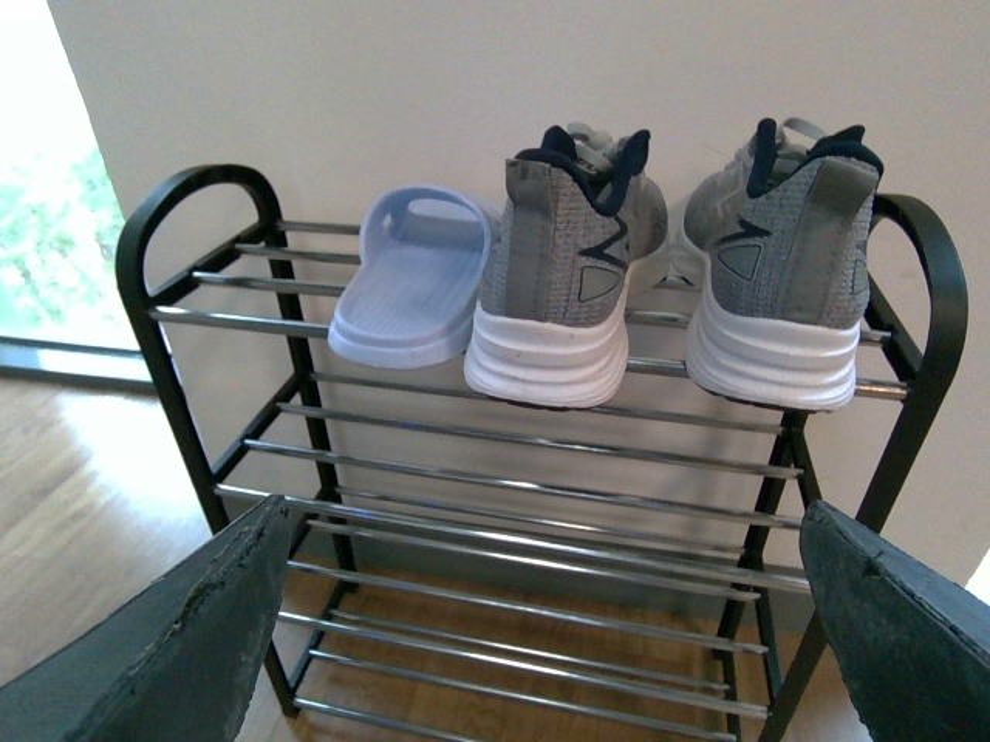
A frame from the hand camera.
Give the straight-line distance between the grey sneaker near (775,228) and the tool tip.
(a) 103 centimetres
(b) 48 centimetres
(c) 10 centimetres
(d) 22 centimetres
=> (d) 22 centimetres
